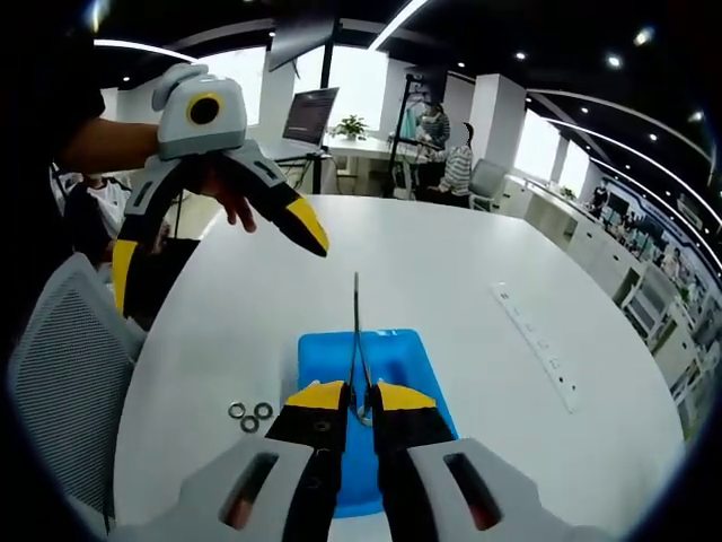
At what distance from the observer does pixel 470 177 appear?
1.944 meters

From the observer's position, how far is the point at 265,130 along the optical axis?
320.4 centimetres

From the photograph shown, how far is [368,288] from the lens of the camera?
372 mm

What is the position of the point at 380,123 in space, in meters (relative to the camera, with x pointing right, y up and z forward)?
(0.312, 2.609, 3.480)

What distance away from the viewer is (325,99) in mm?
656

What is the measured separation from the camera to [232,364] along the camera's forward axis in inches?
9.03

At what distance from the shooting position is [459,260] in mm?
488

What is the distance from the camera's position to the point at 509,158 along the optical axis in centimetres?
329.5

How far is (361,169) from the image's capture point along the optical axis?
2715 mm

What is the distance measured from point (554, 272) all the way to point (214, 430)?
0.810m

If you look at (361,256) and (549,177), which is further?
(549,177)

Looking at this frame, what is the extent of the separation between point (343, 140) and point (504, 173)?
5.938ft

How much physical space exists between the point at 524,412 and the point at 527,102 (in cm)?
532.3

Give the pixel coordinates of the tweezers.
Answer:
(357, 329)

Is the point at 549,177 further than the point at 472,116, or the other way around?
the point at 549,177

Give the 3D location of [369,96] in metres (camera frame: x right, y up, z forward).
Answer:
(0.117, 3.024, 3.191)

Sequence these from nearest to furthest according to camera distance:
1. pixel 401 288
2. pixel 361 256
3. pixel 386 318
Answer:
pixel 386 318, pixel 401 288, pixel 361 256

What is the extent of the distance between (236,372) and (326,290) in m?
0.179
